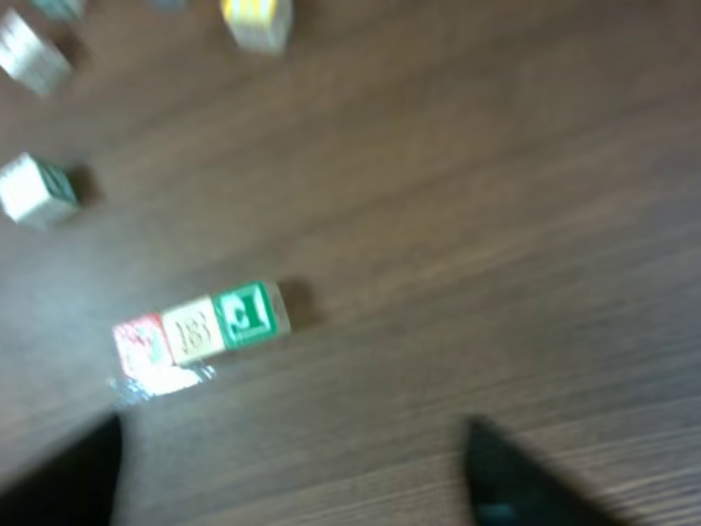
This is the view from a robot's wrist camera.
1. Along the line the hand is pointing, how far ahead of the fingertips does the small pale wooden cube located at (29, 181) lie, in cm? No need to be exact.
21
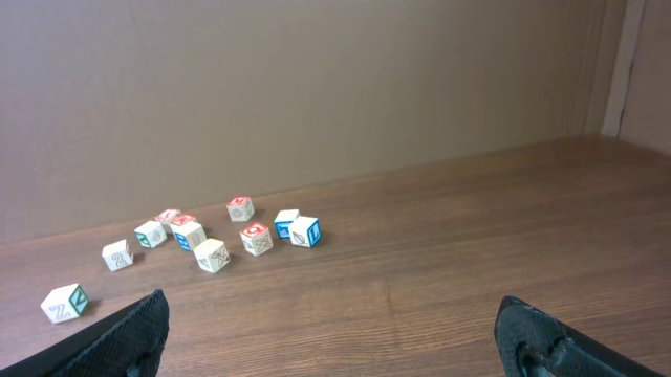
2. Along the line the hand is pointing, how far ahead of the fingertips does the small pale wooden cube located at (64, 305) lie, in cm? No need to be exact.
23
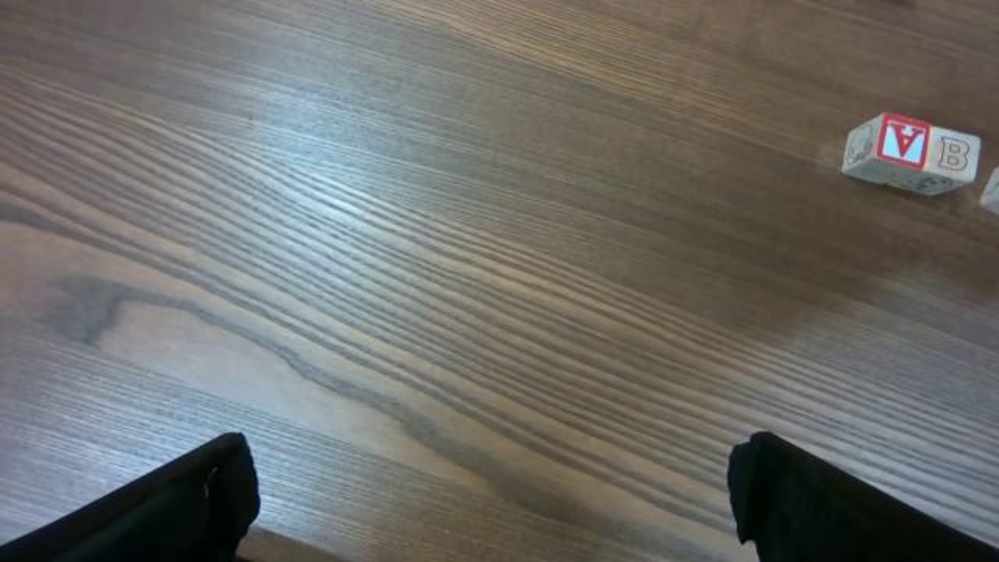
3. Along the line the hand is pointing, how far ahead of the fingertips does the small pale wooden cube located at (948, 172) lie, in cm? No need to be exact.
23
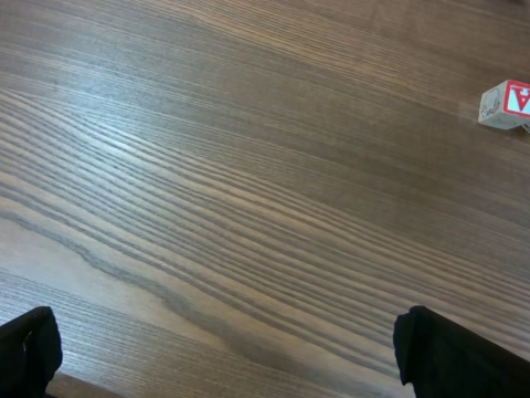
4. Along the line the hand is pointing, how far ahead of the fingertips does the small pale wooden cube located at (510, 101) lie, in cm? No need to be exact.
24
